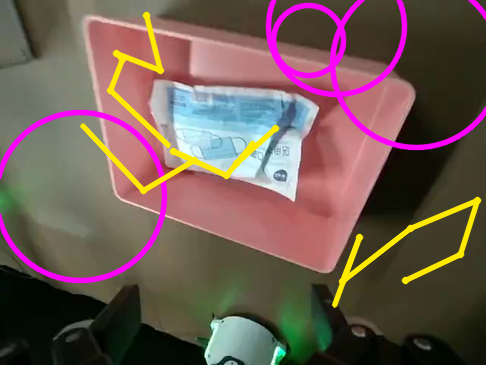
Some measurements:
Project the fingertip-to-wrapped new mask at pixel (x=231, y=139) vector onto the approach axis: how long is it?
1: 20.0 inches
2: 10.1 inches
2

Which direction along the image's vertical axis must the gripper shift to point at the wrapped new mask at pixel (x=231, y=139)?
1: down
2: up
2

